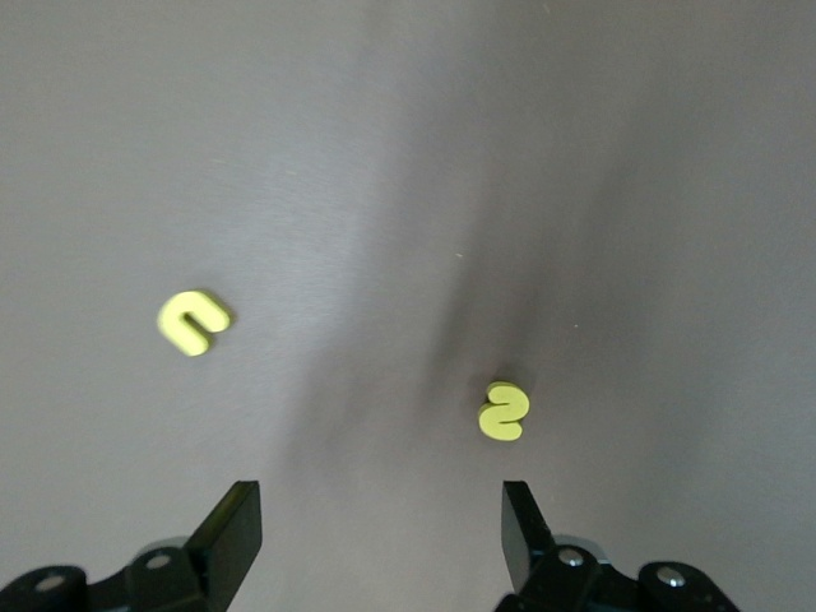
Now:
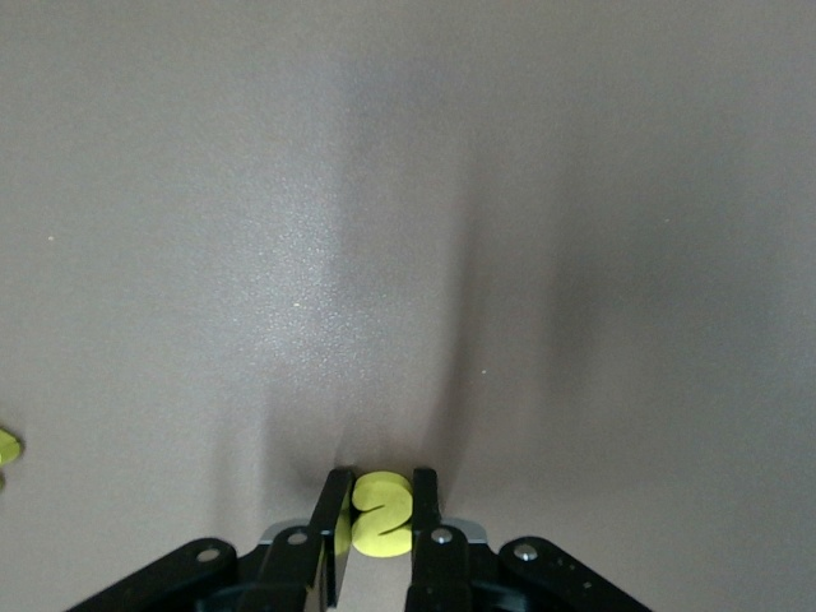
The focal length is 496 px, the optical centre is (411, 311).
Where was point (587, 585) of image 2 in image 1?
on the gripper
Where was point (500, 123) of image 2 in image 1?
[623, 161]
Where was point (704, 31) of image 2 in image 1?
[764, 129]
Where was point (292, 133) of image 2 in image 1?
[482, 137]
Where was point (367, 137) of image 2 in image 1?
[533, 151]
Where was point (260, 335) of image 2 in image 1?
[428, 272]
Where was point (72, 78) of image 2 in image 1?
[334, 63]
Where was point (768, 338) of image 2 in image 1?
[761, 338]
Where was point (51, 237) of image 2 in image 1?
[291, 173]
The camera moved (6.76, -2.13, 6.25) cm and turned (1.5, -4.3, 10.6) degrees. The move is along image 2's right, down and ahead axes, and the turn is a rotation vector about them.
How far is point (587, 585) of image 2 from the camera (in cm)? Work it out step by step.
In image 1: it moves with the camera, so can't triangulate
Depth ≈ 9.8 cm
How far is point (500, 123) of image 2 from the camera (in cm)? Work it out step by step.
In image 1: (623, 161)
Lens distortion: small
With the camera's turn undone = (623, 161) rotated by (-1.5, 4.3, -10.6) degrees = (635, 130)
Parallax in x = 635 - 500 = 135 px
Pixels from centre = 635 - 411 = 224 px
Depth = (focal length · move right - pixels from centre · move ahead) / parallax = (496 · 6.76 - 224 · 6.25) / 135 = (3352.96 - 1400) / 135 = 1952.96 / 135 = 14.5 cm
